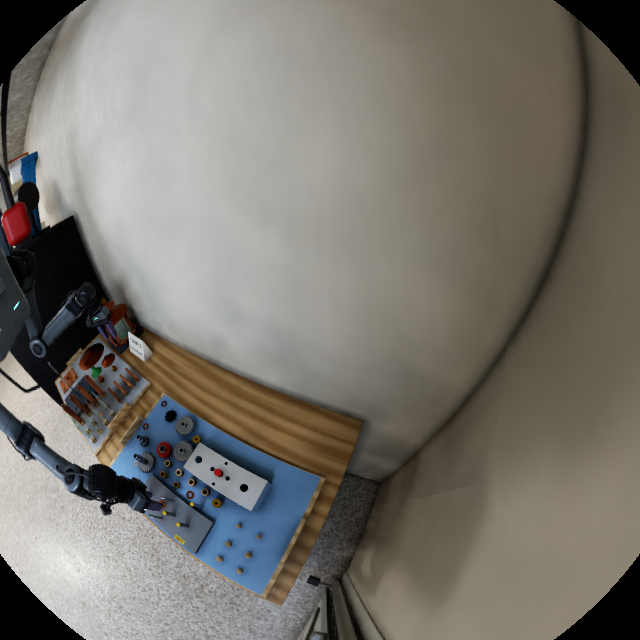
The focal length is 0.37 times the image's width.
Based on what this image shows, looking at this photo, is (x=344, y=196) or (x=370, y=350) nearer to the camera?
(x=344, y=196)

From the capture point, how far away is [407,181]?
278mm

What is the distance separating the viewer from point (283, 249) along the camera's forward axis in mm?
434

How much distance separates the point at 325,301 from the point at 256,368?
427 millimetres

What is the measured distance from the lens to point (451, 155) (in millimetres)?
229

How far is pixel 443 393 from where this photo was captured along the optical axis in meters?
0.513

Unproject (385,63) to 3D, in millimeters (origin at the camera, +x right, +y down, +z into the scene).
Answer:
(85, -334, 172)

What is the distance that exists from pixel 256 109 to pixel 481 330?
0.547m

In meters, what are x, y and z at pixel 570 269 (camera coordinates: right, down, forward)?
(0.338, -0.068, 0.189)

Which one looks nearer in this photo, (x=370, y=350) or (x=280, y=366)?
(x=370, y=350)

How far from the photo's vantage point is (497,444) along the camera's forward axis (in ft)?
0.927

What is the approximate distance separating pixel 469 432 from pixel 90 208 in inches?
61.17

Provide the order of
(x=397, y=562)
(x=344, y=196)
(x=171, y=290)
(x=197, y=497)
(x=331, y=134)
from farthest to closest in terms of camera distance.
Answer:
1. (x=171, y=290)
2. (x=197, y=497)
3. (x=397, y=562)
4. (x=344, y=196)
5. (x=331, y=134)

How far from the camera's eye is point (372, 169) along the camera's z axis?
28.6 cm

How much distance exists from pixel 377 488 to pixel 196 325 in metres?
1.335

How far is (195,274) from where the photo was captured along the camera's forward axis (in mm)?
589

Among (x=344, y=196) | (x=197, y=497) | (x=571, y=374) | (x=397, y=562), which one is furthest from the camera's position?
(x=197, y=497)

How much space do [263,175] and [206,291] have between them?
1.267 feet

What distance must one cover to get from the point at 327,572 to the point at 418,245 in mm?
1557

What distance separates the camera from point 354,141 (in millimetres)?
267

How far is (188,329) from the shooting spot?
820 millimetres

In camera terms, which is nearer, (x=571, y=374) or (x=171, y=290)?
(x=571, y=374)

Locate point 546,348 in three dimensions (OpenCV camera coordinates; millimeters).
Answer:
(323, 41, 230)
